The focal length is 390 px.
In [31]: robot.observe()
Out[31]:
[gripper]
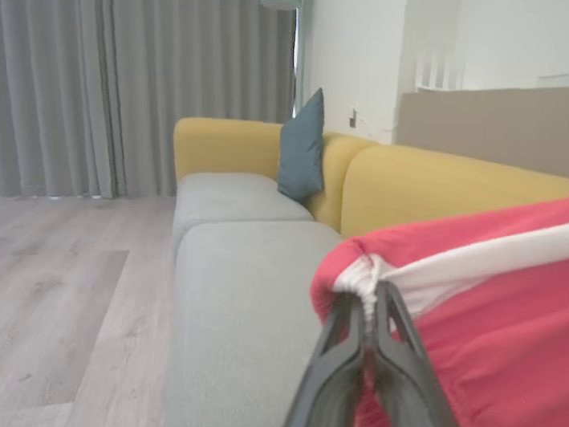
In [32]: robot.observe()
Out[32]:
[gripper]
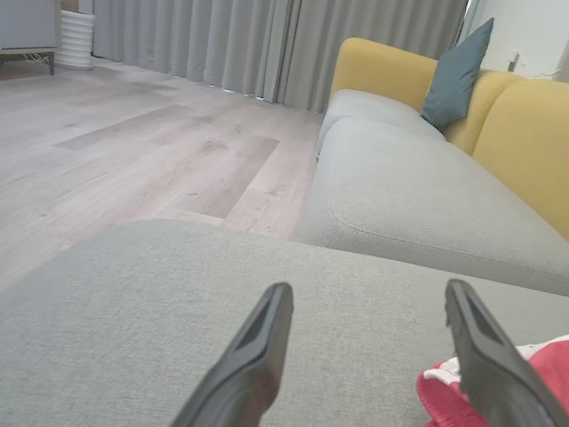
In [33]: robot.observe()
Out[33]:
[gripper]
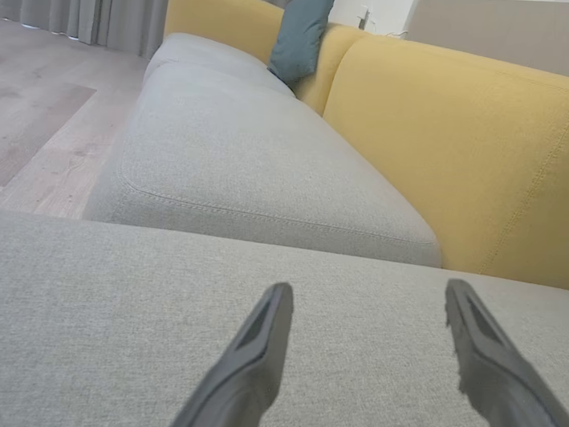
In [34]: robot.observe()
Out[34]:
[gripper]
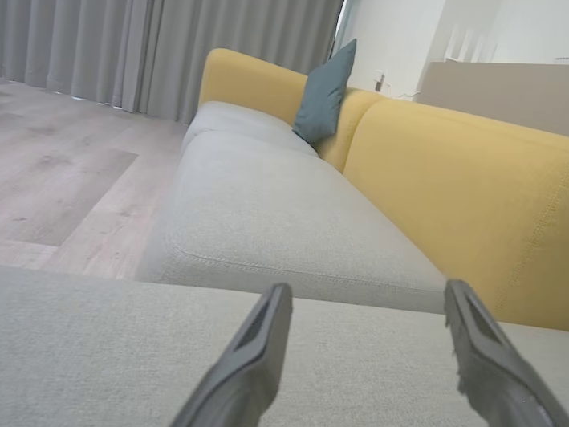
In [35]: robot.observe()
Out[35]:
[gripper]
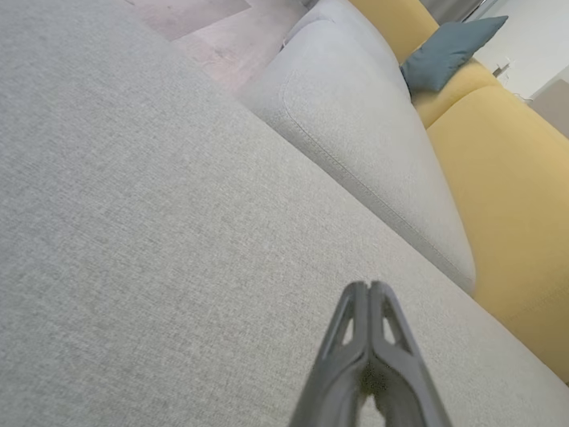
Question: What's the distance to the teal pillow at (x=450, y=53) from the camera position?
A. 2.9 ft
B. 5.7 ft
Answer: B

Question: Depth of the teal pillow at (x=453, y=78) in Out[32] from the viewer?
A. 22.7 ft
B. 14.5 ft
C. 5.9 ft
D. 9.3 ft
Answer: C

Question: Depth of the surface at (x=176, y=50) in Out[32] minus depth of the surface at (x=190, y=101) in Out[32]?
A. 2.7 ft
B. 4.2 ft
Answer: A

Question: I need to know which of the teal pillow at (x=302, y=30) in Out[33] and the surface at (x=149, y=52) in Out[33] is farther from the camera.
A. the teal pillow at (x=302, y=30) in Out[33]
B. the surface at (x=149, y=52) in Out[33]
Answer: B

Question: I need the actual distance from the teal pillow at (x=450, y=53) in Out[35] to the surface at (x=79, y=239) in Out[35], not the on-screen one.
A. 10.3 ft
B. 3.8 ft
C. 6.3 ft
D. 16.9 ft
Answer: C

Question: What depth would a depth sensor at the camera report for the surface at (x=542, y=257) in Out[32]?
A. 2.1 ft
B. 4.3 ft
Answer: A

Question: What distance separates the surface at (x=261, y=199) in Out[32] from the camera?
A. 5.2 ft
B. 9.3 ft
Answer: A

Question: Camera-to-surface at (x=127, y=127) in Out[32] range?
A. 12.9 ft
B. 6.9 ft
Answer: B

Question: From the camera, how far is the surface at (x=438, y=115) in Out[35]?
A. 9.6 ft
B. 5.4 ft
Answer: B

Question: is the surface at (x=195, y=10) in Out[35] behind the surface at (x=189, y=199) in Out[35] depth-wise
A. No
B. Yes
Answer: B

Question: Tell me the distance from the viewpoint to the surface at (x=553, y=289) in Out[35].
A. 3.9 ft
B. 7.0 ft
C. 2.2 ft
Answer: C

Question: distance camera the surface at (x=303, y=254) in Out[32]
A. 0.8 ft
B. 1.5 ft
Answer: B

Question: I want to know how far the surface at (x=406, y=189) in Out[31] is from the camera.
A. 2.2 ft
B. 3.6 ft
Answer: B

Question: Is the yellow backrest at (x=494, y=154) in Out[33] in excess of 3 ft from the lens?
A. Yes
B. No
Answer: B

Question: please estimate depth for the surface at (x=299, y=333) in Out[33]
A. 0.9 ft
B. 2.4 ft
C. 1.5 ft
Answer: A

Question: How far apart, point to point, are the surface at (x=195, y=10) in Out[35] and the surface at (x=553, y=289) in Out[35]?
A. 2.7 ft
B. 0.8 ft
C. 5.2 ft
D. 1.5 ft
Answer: C

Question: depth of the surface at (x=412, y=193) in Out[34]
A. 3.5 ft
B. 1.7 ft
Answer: A

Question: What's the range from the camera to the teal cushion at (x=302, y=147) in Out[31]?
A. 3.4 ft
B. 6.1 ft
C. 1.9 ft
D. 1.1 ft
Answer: B

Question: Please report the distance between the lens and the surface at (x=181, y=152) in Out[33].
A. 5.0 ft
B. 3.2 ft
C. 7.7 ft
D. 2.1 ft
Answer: D

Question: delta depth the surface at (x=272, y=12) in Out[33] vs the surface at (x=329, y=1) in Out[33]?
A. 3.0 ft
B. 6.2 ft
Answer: A

